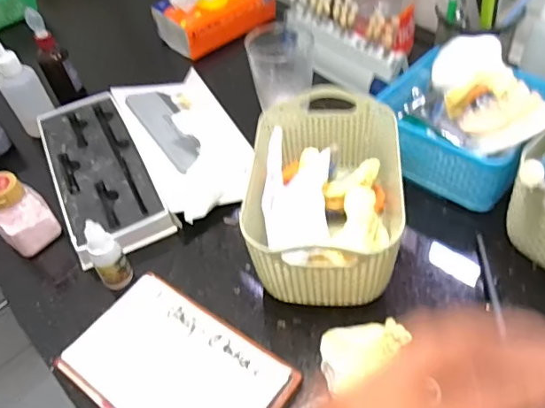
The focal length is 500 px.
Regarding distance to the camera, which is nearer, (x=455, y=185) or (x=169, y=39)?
(x=455, y=185)

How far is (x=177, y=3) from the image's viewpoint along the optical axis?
2.468ft

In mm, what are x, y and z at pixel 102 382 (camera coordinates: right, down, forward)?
(-120, 126, 353)

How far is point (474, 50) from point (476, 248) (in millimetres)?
164

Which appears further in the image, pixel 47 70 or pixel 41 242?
pixel 47 70

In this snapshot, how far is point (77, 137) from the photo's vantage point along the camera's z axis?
0.527 metres

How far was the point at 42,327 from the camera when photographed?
1.333 ft

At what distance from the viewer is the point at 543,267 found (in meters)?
0.391

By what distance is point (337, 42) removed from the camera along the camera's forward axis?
56.5cm

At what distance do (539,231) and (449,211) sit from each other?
9.1cm

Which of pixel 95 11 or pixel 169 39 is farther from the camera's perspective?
pixel 95 11

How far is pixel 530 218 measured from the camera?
1.205ft

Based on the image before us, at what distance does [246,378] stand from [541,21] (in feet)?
1.437

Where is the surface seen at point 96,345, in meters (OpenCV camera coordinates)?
(-0.130, 0.105, 0.370)

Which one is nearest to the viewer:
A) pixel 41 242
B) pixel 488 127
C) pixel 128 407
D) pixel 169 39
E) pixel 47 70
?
pixel 128 407

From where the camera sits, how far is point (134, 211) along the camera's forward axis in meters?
0.454

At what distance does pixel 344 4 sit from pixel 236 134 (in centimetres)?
19.9

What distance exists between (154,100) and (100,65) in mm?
688

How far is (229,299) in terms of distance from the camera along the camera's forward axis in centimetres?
40.7

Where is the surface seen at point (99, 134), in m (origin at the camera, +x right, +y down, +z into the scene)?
(-0.183, -0.073, 0.529)

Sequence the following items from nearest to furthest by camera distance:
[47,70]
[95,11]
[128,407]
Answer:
[128,407]
[47,70]
[95,11]

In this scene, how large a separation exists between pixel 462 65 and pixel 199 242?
0.915ft

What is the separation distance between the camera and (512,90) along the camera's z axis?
0.392 m
